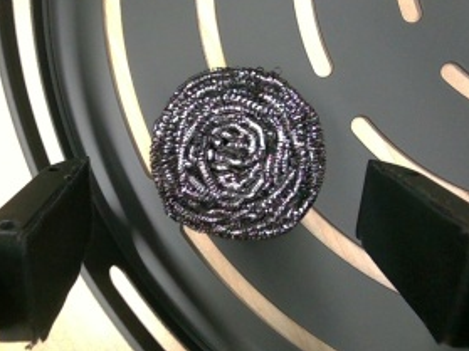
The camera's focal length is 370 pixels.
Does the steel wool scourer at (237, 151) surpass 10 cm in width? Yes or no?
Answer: no
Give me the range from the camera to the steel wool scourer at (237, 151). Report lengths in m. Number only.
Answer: 0.115
